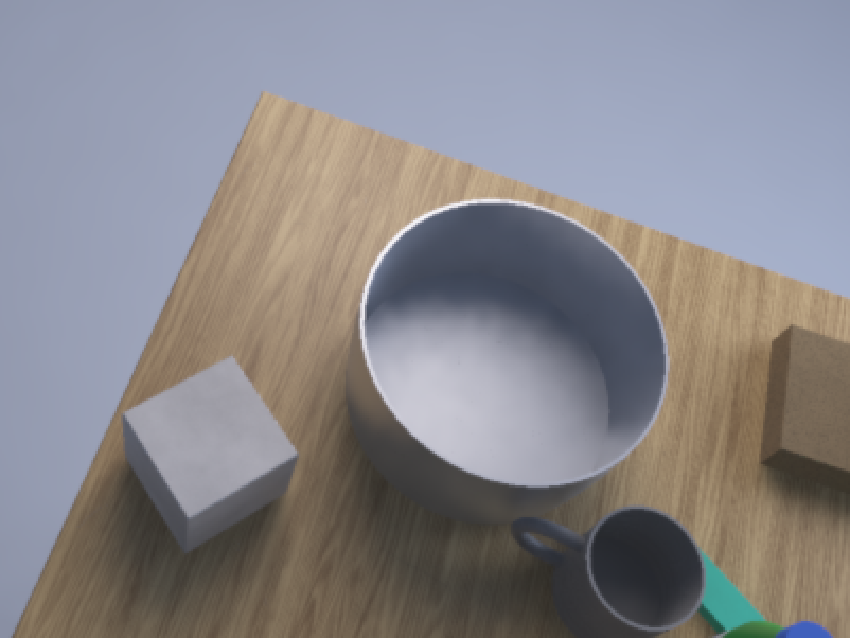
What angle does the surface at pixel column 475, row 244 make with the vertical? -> approximately 3°
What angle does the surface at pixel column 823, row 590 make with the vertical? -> approximately 90°
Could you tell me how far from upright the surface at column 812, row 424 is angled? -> approximately 90°
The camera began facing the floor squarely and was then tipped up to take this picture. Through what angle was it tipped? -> approximately 30°
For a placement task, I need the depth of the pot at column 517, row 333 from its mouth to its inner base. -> approximately 9.0 centimeters
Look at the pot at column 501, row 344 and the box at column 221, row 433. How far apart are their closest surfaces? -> approximately 5.6 centimeters
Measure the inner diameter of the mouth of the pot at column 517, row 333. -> approximately 19.9 centimeters
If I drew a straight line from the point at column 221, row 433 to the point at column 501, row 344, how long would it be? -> approximately 23.6 centimeters
